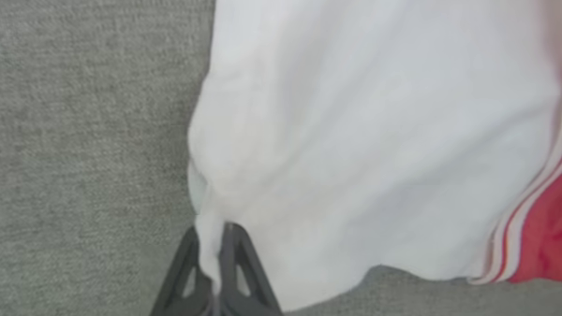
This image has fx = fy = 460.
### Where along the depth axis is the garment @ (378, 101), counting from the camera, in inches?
Looking through the camera, the garment @ (378, 101) is about 5.3 in away.

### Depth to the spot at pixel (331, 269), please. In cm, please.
The spot at pixel (331, 269) is at a depth of 13.7 cm.

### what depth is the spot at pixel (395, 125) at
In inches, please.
The range from the camera to the spot at pixel (395, 125) is 5.4 in.

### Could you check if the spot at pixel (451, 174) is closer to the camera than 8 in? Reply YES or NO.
YES

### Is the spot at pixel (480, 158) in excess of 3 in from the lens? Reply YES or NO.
YES

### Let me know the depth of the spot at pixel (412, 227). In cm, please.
The depth of the spot at pixel (412, 227) is 14.7 cm.

